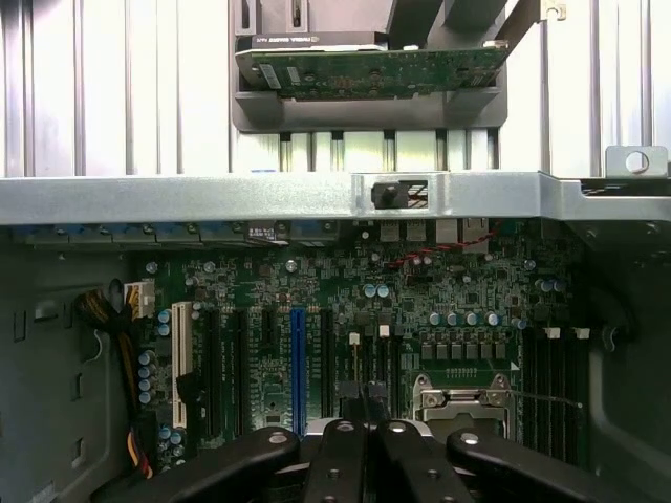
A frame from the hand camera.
the expansion card at 367,70 depth estimate = 9.9 inches
distance to the motherboard at 419,293 minus distance to pixel 544,174 = 5.8 inches
camera depth of the grey holder at 367,110 = 12.2 inches
depth of the processor socket at 460,403 = 11.4 inches
pixel 438,89 z-depth = 10.9 inches
camera range to pixel 164,398 = 11.6 inches
range to pixel 494,62 = 9.5 inches
depth at pixel 95,275 = 10.1 inches
